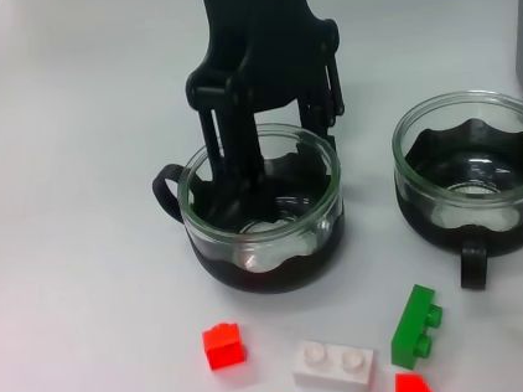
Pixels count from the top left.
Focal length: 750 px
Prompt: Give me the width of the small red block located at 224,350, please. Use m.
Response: Approx. 0.015 m.

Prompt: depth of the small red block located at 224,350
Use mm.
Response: Approx. 316 mm.

